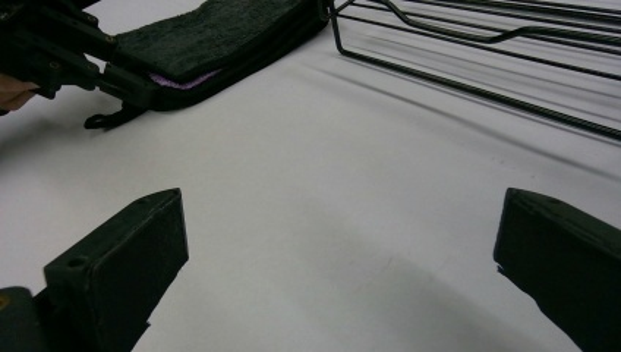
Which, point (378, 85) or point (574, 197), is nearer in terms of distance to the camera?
point (574, 197)

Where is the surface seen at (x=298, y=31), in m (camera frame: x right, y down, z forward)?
(-0.010, -0.126, 0.279)

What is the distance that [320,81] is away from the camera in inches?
9.60

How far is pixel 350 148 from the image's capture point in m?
0.19

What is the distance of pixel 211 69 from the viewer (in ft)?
0.85

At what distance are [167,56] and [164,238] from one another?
10.02 inches

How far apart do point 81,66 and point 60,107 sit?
12.1cm

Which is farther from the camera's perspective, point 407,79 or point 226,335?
point 407,79

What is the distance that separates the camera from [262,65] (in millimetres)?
272

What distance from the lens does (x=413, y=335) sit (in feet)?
0.41

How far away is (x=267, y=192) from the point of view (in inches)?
7.30

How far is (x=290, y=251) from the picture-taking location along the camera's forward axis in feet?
0.52

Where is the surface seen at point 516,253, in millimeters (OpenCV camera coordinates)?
(53, 20, 81)

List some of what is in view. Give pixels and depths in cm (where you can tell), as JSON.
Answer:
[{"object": "wire rack", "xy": [476, 50]}, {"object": "towel", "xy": [211, 37], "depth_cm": 28.7}]

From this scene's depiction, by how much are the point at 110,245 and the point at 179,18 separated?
1.132ft

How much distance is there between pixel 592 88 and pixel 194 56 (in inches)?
11.06

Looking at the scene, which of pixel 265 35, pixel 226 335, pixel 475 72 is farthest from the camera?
pixel 265 35

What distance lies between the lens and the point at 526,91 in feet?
0.63
